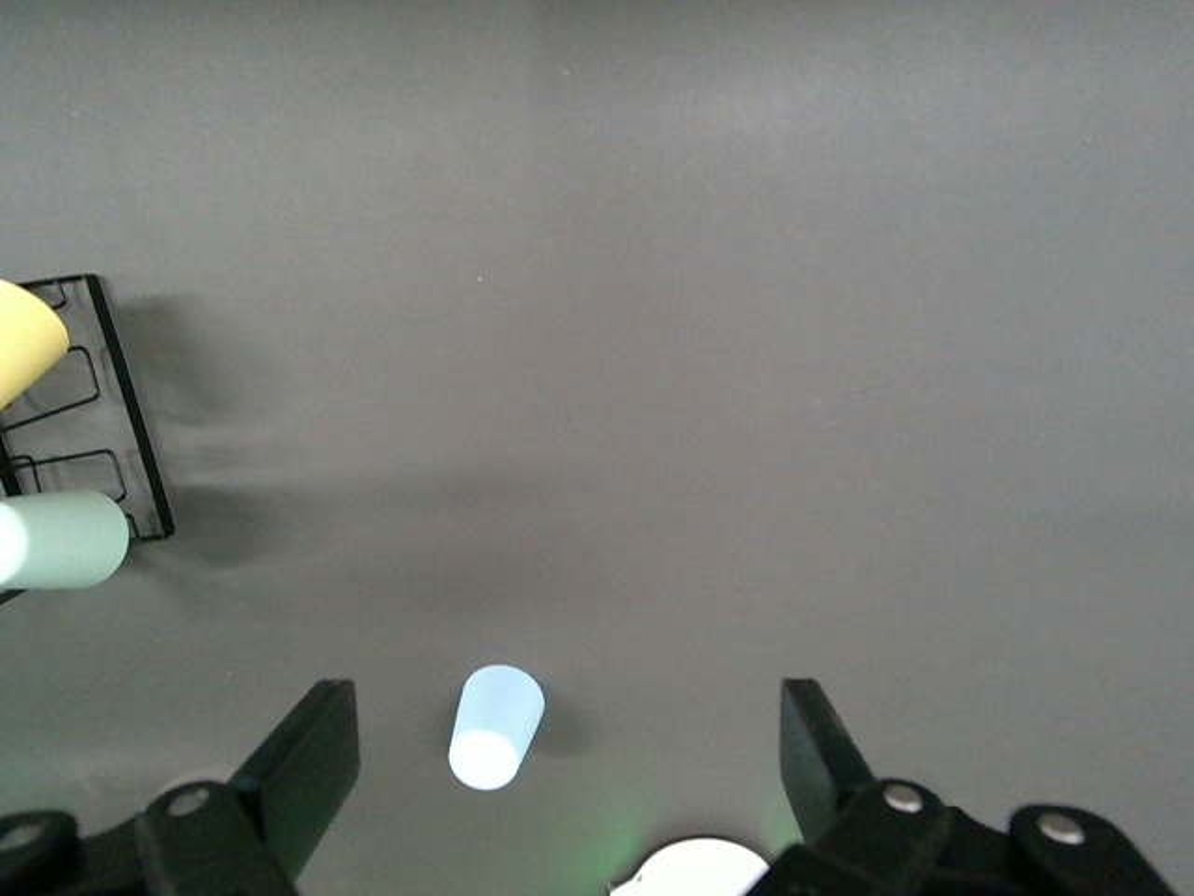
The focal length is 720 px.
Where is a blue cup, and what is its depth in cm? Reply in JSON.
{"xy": [497, 727], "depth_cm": 58.2}
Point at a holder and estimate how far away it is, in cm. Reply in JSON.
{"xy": [84, 430], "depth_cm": 61.3}
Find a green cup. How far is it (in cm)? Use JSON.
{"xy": [66, 540], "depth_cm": 50.4}
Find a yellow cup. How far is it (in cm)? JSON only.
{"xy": [23, 336], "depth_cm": 48.2}
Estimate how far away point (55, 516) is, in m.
0.500
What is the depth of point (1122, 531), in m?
0.591
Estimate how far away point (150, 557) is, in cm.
64.4
